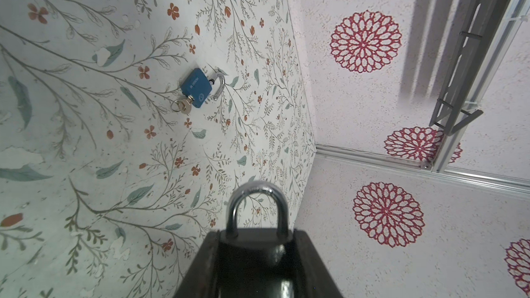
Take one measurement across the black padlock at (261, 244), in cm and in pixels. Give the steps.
Physical size ≈ 2.9 cm
Edges: (219, 244), (293, 244)
Size in pixels = 293 - 219 = 74 px
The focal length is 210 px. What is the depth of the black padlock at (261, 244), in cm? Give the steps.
Depth = focal length * physical size / size in pixels = 210 * 2.9 / 74 = 8.2 cm
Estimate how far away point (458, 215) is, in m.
0.652
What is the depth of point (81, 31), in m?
0.181
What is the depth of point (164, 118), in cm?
25.8
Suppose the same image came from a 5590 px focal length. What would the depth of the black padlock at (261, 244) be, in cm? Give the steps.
Depth = focal length * physical size / size in pixels = 5590 * 2.9 / 74 = 219.1 cm
